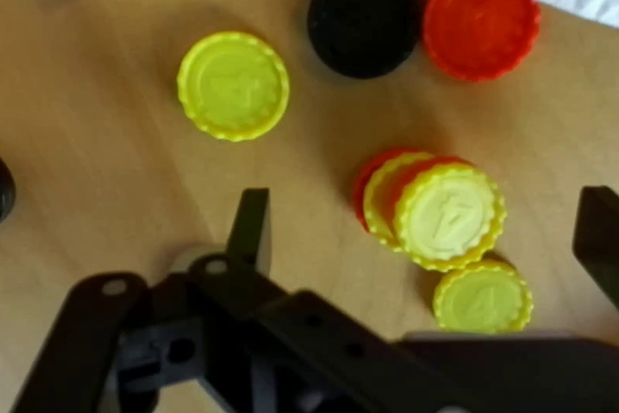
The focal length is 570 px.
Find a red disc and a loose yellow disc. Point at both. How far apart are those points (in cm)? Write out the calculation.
Red disc: pixel (480, 26), depth: about 15.7 cm
Loose yellow disc: pixel (483, 300), depth: about 18.6 cm
Gap in the image plane: about 8.4 cm
Depth gap = 18.6 - 15.7 = 2.9 cm
Distance = sqrt(gap in the image plane^2 + depth gap^2) = sqrt(8.4^2 + 2.9^2) = 8.9 cm
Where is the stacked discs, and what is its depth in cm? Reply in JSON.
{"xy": [450, 217], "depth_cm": 15.9}
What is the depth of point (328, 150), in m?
0.175
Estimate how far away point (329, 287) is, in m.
0.192
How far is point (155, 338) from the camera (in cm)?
11.0
